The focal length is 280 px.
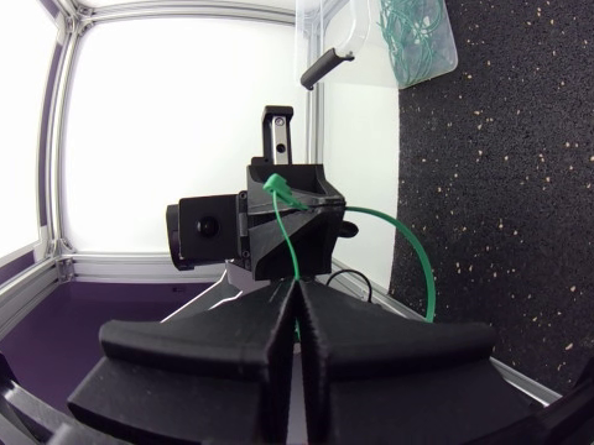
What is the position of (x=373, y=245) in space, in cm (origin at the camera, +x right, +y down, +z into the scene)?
(14.7, 4.5, 53.3)

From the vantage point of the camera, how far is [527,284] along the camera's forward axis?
219mm

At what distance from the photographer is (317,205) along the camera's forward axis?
0.336 ft

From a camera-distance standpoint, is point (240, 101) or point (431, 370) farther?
point (240, 101)

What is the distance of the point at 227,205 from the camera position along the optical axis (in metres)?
0.196

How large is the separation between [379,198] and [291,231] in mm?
428

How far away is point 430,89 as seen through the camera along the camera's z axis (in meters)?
0.344

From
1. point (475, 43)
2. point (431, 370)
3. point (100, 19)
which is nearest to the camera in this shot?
point (431, 370)

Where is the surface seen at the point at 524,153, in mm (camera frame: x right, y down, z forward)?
(240, -69, 219)

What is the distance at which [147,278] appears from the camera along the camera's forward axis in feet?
2.215

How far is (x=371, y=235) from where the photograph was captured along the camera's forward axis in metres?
0.535

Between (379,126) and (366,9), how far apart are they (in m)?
0.314

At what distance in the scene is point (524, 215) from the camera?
0.741 feet

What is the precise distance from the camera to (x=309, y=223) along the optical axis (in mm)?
109

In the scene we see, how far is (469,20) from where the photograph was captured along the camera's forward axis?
242mm

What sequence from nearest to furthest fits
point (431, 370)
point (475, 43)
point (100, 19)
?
point (431, 370) < point (475, 43) < point (100, 19)

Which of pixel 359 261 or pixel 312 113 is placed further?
pixel 312 113

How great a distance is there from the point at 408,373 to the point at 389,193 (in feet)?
1.554

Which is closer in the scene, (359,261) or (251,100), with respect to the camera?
(359,261)

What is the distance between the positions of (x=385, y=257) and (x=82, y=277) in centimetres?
77.3

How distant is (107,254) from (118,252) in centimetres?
3.4

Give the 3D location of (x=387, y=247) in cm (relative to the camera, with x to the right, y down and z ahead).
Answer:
(16.2, 4.6, 48.3)

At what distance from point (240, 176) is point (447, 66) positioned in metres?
0.582
